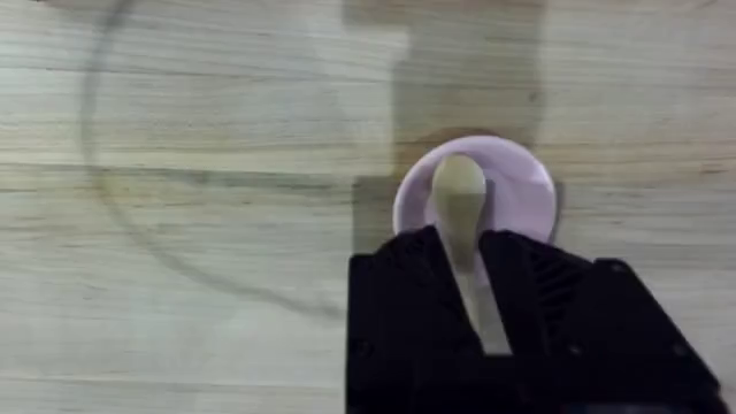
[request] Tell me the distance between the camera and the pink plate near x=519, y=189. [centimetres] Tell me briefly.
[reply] That's 20.5 centimetres.
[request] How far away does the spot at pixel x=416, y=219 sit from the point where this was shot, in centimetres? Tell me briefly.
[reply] Maybe 21.3 centimetres.
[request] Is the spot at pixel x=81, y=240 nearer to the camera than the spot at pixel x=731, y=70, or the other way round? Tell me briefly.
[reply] The spot at pixel x=731, y=70 is nearer.
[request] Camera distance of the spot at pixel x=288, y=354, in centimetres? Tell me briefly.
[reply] That's 25.0 centimetres.
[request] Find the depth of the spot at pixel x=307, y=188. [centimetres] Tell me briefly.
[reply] It's about 21.3 centimetres away.
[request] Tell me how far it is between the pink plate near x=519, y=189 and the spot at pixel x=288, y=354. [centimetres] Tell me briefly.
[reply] Somewhere around 16.1 centimetres.
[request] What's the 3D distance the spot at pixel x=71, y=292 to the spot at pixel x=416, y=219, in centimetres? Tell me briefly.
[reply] approx 19.7 centimetres
